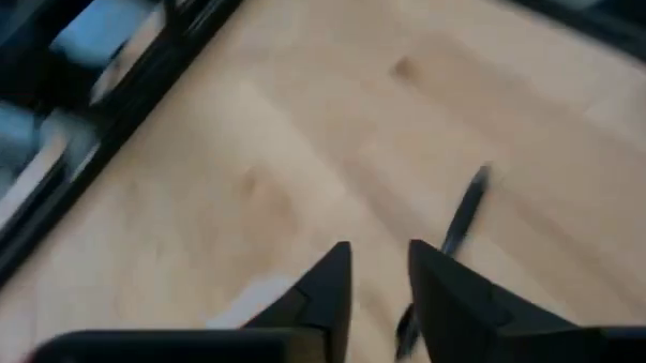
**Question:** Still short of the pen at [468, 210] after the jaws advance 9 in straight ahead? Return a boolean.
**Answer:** False

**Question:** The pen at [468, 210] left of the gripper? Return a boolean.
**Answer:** False

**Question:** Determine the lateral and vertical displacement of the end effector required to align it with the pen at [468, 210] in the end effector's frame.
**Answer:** Right: 2.9 in and down: 1.5 in

